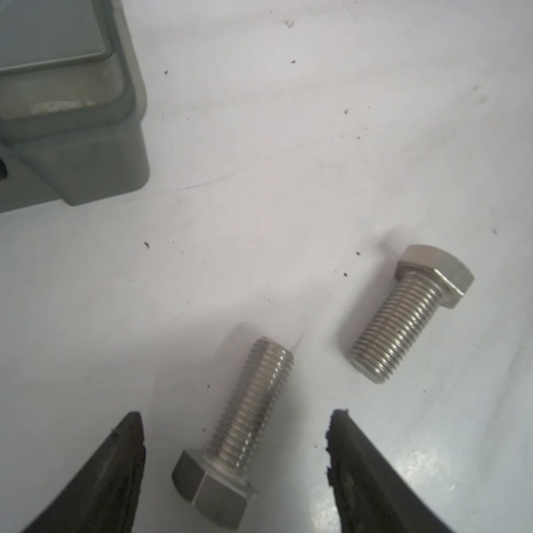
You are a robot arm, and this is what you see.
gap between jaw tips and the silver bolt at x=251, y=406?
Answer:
~0.4 inches
